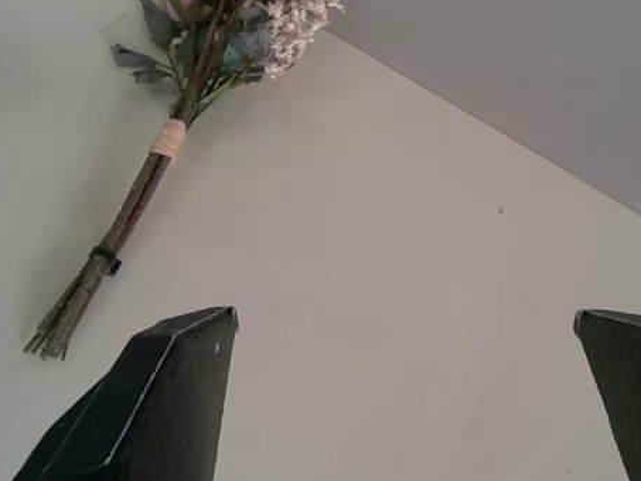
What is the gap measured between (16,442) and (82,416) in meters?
0.20

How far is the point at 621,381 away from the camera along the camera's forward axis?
0.09 m

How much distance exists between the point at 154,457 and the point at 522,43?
1.764ft

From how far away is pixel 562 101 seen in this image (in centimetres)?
49.3

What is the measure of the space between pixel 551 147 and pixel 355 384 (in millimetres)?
285

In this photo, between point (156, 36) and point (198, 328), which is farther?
point (156, 36)

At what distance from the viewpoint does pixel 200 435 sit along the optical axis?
0.08 metres

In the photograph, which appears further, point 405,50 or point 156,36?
point 405,50

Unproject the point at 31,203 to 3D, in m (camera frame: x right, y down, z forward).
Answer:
(-0.142, -0.018, 0.289)

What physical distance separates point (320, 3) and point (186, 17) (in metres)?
0.09

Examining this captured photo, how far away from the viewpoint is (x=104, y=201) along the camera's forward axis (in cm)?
30.0

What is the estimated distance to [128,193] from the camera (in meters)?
0.31

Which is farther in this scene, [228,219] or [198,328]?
[228,219]

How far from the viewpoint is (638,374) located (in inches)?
3.15

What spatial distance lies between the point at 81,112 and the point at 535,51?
0.40 m

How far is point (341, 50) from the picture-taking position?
42.8cm

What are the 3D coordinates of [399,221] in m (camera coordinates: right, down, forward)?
(0.051, -0.012, 0.360)

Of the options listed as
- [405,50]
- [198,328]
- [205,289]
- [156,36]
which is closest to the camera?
[198,328]

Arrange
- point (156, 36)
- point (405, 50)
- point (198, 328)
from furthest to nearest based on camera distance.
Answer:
point (405, 50) > point (156, 36) > point (198, 328)

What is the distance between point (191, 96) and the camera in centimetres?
31.7

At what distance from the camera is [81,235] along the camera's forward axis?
11.29 inches

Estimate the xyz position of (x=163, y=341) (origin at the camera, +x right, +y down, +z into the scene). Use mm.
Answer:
(-21, 14, 76)

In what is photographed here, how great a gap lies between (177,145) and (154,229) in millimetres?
48
